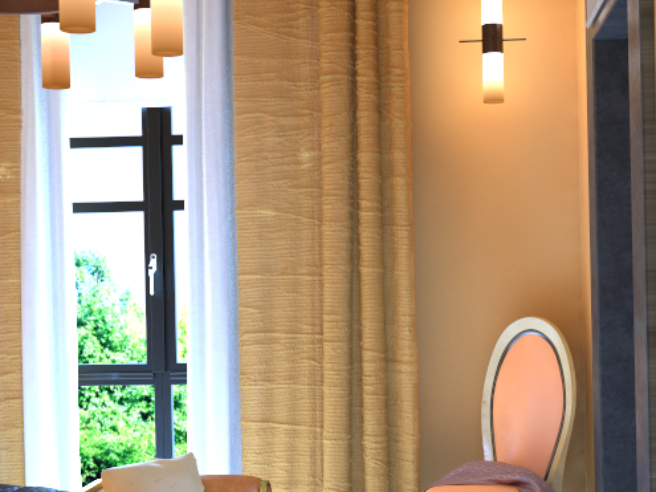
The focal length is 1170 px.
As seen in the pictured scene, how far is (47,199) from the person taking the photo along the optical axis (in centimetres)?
515

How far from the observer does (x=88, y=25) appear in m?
2.91

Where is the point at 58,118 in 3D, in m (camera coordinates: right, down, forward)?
(-1.16, -0.55, 5.14)

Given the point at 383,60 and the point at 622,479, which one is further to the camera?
the point at 383,60

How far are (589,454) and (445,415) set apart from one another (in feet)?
2.05

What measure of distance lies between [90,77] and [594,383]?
2.69 m

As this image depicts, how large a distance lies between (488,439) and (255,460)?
3.25ft

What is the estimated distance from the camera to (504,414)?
480cm

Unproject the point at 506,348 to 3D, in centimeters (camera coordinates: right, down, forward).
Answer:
(75, 43, 489)

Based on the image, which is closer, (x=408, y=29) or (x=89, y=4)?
(x=89, y=4)

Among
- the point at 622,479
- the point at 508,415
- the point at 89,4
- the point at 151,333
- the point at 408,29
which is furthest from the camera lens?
the point at 151,333

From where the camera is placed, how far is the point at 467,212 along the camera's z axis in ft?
16.5

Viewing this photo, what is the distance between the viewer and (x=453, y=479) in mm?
4594

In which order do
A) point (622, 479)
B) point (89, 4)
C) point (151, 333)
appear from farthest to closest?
point (151, 333) → point (622, 479) → point (89, 4)

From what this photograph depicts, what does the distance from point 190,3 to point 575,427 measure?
96.6 inches

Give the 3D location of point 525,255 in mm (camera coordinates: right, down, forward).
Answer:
(846, 40, 5007)

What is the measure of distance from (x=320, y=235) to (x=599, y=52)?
1.42 meters

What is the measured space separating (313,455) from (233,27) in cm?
184

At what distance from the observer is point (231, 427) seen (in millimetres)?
5028

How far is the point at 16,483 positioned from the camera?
16.7 ft

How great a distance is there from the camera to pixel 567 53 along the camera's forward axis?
5011 millimetres

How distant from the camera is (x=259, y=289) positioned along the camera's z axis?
4.98 m

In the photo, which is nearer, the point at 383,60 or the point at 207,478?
the point at 207,478
